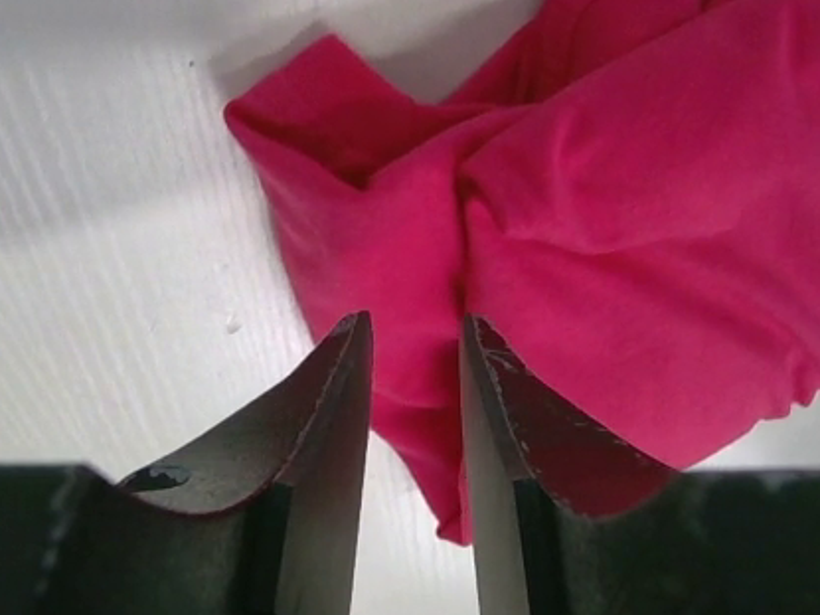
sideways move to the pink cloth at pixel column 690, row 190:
6 centimeters to the right
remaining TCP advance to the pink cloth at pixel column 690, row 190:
4 centimeters
